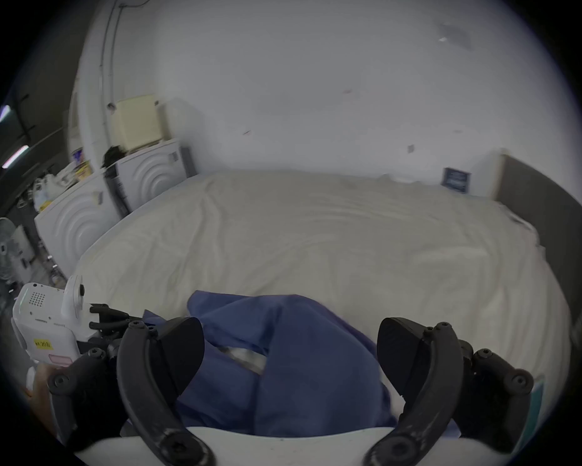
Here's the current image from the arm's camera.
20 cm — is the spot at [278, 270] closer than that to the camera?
nope
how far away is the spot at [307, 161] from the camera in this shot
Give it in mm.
997
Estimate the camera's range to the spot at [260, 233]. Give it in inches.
18.8
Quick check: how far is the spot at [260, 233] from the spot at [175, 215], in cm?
42.0
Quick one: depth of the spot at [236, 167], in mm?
1209
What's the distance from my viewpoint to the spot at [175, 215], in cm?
62.5
